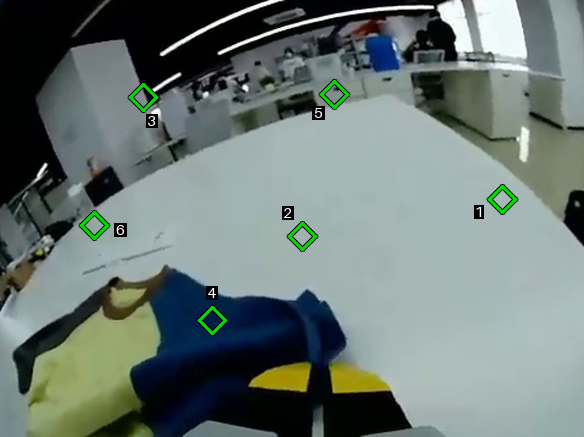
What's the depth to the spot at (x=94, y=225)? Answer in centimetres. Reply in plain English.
The distance between the lens and the spot at (x=94, y=225) is 72.5 cm.
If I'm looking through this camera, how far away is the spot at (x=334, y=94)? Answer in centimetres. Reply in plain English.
The spot at (x=334, y=94) appears at a camera distance of 186.5 cm.
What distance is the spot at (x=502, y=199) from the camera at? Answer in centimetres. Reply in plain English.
The spot at (x=502, y=199) is at a depth of 19.2 cm.
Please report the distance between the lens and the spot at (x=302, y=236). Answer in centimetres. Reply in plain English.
Relative to the camera, the spot at (x=302, y=236) sits at a depth of 24.7 cm.
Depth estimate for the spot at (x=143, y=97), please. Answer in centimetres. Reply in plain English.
The distance from the camera to the spot at (x=143, y=97) is 272.9 cm.
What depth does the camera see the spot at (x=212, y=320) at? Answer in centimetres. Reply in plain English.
From the viewpoint of this photo, the spot at (x=212, y=320) is 17.6 cm away.
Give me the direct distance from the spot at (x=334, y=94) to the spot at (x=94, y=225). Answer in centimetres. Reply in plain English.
distance from the spot at (x=334, y=94) to the spot at (x=94, y=225) is roughly 182.6 cm
